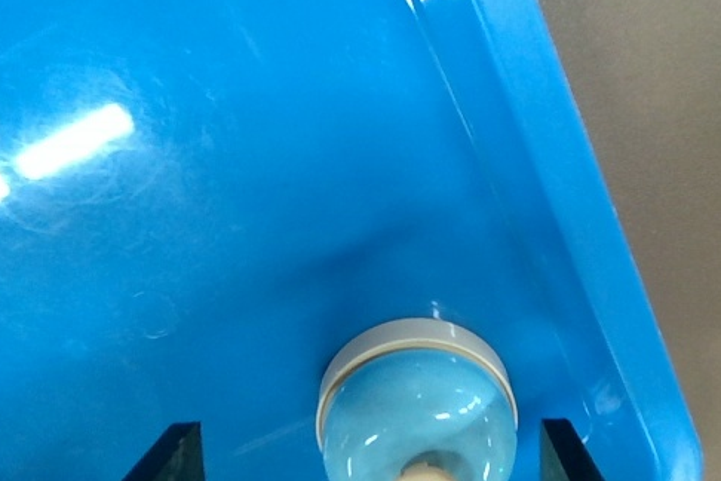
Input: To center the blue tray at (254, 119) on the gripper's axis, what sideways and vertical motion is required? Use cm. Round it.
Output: Left: 3 centimetres, up: 9 centimetres.
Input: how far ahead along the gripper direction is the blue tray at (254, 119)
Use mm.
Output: About 10 millimetres.
